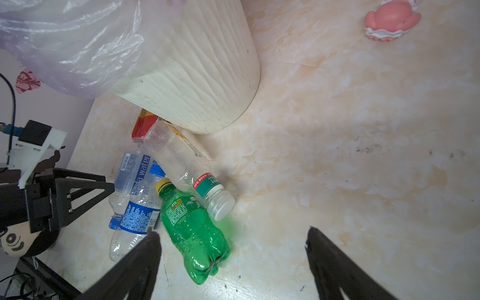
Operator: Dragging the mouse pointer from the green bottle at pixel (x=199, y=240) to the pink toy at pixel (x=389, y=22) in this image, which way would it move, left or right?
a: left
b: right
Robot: b
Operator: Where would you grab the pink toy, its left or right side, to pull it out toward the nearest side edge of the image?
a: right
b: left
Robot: a
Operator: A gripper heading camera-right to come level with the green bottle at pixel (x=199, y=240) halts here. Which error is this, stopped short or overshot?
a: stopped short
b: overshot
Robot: b
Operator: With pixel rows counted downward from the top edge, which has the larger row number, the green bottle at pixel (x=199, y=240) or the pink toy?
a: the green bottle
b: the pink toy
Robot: a
